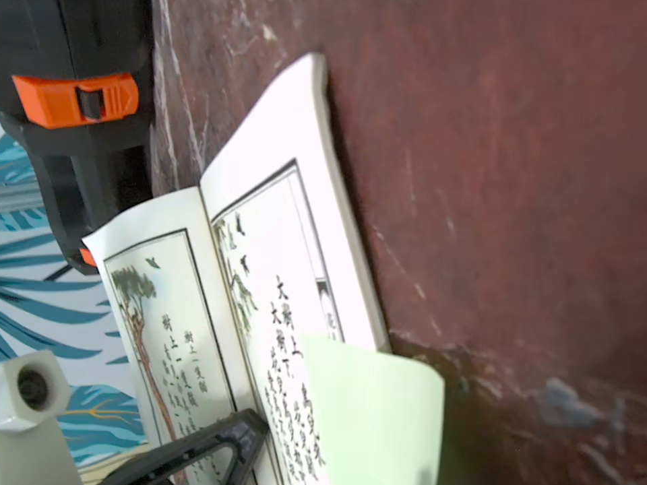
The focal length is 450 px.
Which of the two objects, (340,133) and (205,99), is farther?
(205,99)

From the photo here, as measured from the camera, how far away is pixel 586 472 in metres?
0.058

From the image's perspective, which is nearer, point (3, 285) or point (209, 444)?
point (209, 444)

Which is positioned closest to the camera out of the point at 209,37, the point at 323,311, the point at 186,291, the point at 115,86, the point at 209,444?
the point at 323,311

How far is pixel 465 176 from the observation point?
0.230ft

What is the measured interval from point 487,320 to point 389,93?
0.140ft

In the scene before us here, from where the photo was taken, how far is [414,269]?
89mm

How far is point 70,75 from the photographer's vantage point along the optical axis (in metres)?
0.272

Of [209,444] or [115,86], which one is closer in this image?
[209,444]

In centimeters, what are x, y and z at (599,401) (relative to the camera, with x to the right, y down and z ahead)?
(3.7, 2.0, 5.3)

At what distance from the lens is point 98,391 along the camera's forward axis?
0.825 m

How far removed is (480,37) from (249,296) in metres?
0.145

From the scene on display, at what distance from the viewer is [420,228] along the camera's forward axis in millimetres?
84

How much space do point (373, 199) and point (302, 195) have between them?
2.7cm

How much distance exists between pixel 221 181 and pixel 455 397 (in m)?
0.133

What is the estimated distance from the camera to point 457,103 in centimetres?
6.8

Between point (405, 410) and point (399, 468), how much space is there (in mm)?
15

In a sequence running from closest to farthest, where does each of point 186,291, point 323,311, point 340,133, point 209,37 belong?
point 340,133, point 323,311, point 209,37, point 186,291

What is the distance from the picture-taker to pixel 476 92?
6.4 centimetres

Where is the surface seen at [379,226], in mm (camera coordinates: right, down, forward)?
(13, -3, 98)

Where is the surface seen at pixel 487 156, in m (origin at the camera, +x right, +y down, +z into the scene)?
(0.025, -0.012, 0.064)

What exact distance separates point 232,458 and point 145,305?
0.350ft

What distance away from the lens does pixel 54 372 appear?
0.270 metres
